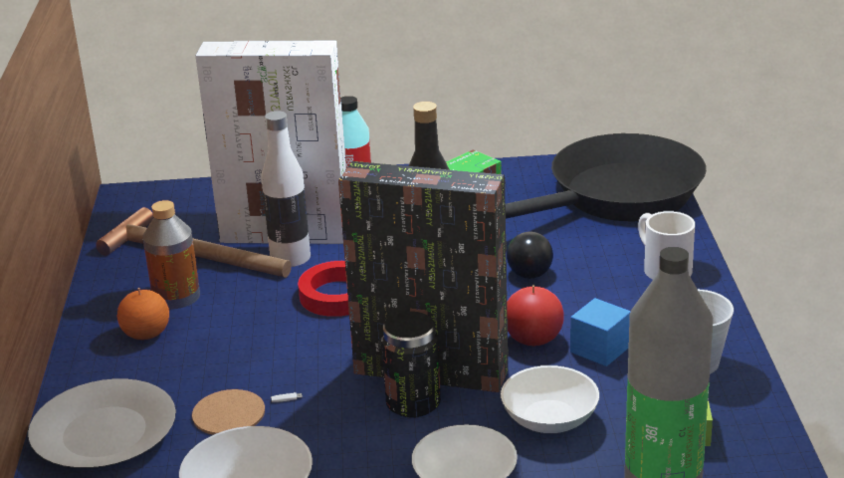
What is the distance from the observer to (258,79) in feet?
6.727

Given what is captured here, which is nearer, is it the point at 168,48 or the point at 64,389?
the point at 64,389

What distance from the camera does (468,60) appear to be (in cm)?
515.7

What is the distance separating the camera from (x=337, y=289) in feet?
6.764

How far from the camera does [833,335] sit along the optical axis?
3.549 meters

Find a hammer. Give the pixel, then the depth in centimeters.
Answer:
(202, 248), 213.8 centimeters

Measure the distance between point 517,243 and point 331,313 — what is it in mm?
279

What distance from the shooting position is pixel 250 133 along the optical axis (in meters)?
2.095

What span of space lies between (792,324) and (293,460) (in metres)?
2.185

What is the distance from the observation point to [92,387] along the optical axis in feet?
6.058

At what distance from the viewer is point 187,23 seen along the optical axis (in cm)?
559.9

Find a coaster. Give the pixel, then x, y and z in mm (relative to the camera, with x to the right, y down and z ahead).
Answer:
(228, 410), at (-243, 216, 1813)

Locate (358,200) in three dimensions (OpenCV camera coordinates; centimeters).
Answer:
(-7.6, -4.6, 174.2)

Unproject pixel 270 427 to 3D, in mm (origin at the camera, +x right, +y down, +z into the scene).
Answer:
(-182, 226, 1726)

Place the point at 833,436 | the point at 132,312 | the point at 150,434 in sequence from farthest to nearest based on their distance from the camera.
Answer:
the point at 833,436 > the point at 132,312 > the point at 150,434

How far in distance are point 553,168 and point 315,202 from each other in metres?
0.389

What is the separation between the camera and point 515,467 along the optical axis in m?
1.697

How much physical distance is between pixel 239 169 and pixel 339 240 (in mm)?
185

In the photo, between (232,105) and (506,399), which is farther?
(232,105)
